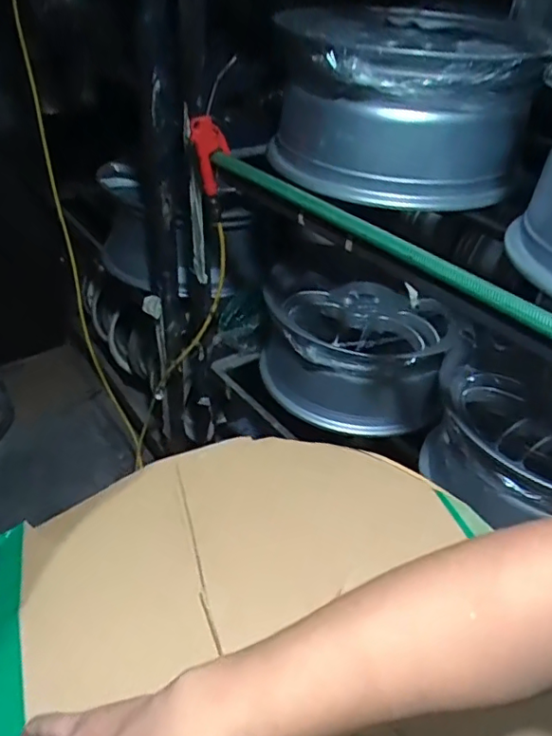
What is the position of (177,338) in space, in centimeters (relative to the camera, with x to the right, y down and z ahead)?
(-26.2, -8.0, 148.5)

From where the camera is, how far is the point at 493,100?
2.751ft

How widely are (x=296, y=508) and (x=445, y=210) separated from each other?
1.907 ft

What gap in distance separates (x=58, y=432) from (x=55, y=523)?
5.621 ft

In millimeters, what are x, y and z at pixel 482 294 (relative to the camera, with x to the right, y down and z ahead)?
(240, -85, 645)

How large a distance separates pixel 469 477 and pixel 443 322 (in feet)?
1.26

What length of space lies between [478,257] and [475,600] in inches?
44.57

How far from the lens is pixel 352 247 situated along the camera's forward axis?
798 mm

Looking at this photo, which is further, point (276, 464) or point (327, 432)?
point (327, 432)

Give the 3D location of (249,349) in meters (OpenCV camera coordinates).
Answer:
(-0.070, -0.050, 1.501)

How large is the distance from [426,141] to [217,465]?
23.44 inches

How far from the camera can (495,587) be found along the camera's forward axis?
0.28 meters

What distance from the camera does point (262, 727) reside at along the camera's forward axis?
28.5 cm

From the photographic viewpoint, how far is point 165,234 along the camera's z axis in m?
1.33

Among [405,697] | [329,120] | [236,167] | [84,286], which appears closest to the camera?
[405,697]

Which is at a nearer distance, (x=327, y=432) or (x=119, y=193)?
(x=327, y=432)

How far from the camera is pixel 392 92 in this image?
80.8 centimetres

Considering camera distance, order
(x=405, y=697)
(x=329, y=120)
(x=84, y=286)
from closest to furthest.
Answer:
(x=405, y=697) → (x=329, y=120) → (x=84, y=286)

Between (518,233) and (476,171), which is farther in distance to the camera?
(476,171)

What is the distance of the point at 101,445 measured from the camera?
2173 millimetres

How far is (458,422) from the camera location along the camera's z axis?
95.2 cm

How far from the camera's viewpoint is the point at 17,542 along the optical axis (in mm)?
513

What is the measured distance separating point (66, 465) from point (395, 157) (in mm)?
1731
